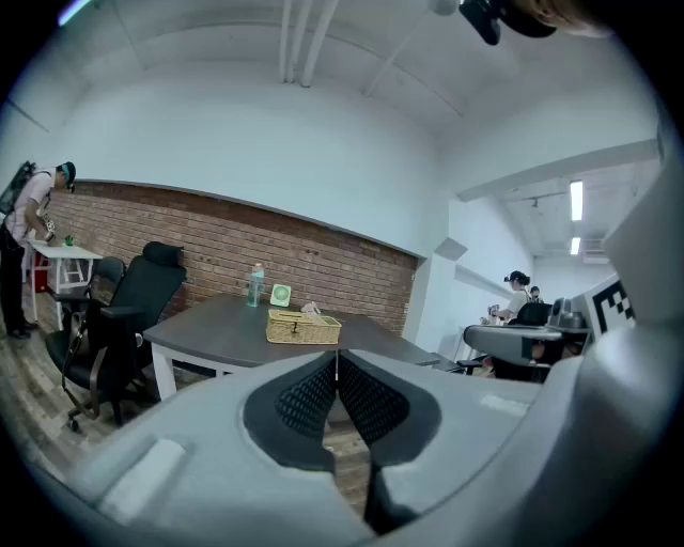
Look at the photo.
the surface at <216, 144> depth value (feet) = 3
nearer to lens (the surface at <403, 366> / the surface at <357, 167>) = surface at <403, 366>
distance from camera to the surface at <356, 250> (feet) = 5
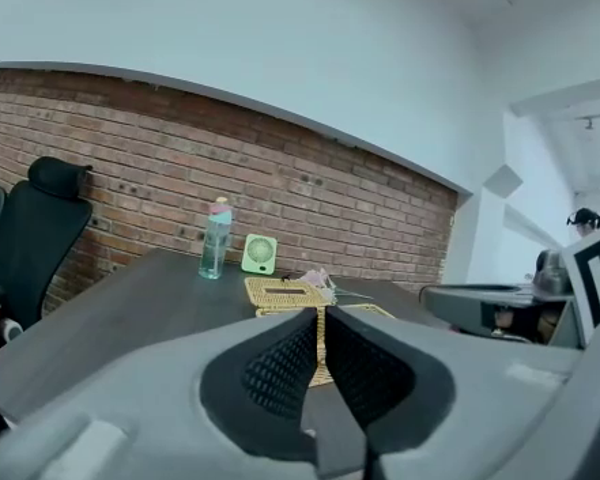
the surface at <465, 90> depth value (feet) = 3
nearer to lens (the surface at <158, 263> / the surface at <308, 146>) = surface at <158, 263>
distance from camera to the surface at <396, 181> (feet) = 3
